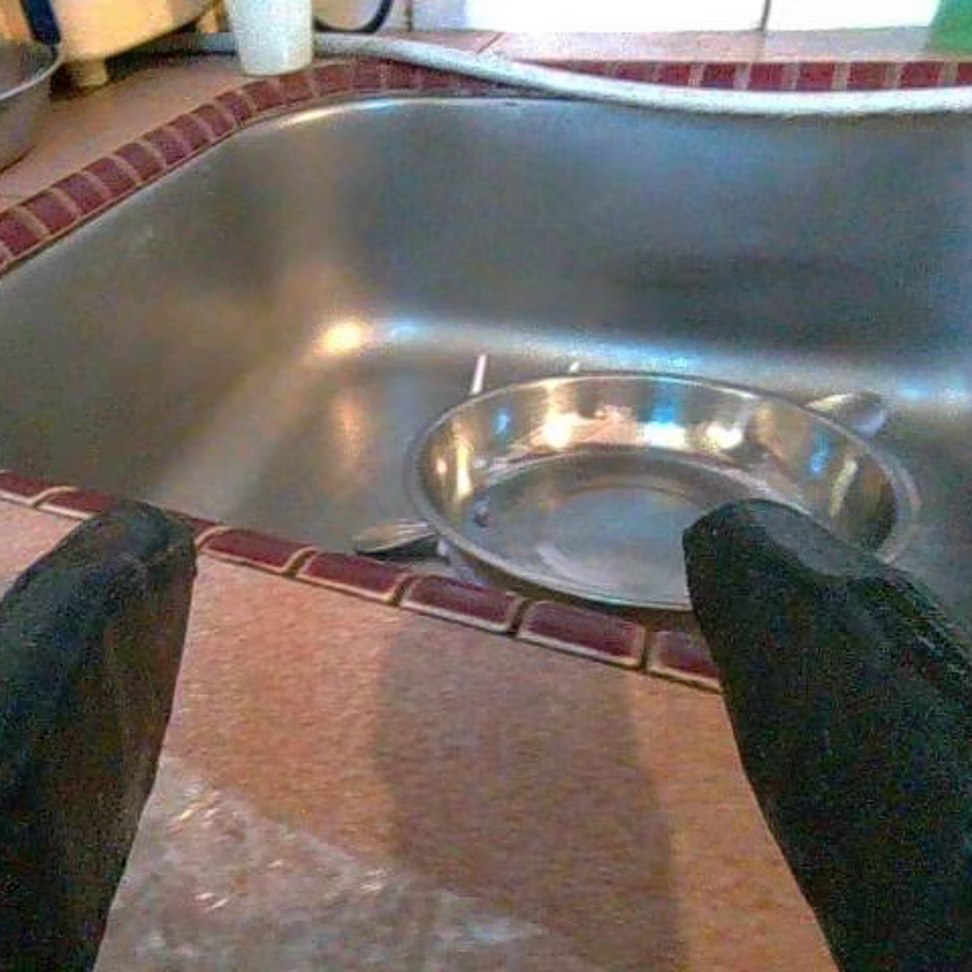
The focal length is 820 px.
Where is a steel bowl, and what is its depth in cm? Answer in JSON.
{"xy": [568, 484], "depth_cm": 31.1}
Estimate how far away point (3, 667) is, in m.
0.064
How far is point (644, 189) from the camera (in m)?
0.378
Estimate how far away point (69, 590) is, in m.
0.072
